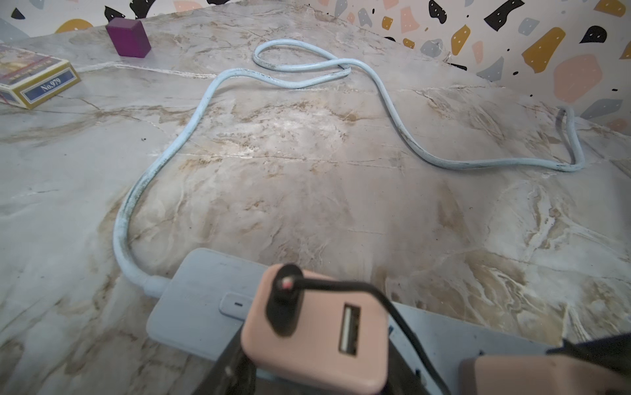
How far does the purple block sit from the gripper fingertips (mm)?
361 mm
